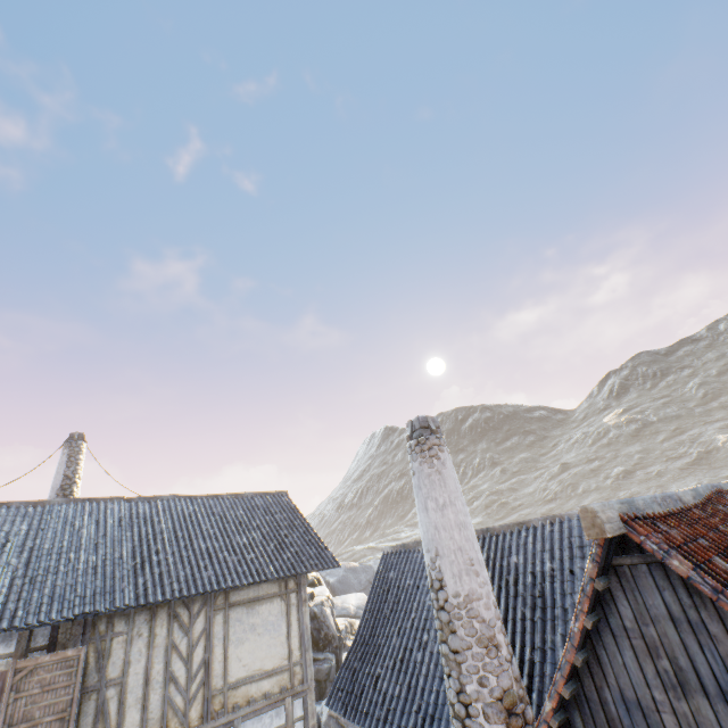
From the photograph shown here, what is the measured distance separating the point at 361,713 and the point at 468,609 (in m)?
4.52

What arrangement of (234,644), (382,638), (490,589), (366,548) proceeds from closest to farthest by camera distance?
(490,589) → (382,638) → (234,644) → (366,548)

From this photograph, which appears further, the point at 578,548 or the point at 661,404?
the point at 661,404

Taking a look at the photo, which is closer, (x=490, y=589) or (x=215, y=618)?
(x=490, y=589)

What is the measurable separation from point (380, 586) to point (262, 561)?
3.63 m

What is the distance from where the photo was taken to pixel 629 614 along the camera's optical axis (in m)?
4.02

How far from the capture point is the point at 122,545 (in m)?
9.99

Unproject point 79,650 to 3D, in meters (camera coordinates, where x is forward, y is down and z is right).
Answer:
(7.71, 6.06, -6.04)

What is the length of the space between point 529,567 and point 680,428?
73.6 m

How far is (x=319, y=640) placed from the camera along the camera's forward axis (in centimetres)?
1430

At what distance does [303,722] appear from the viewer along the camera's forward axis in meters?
9.80

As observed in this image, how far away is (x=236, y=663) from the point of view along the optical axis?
952cm

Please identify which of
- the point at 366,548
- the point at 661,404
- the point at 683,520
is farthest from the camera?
the point at 661,404

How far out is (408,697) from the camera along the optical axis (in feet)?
23.1

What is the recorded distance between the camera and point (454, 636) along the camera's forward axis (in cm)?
521

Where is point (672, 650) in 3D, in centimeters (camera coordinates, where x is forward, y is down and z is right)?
(371, 291, 315)

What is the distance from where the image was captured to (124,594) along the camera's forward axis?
8516 mm

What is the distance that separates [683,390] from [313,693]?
93124mm

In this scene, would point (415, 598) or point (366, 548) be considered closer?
point (415, 598)

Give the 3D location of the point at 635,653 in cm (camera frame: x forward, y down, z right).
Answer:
(393, 313, 293)

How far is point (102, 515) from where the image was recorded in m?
11.0

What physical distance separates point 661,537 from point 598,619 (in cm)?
121

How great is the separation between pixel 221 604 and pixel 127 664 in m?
2.21
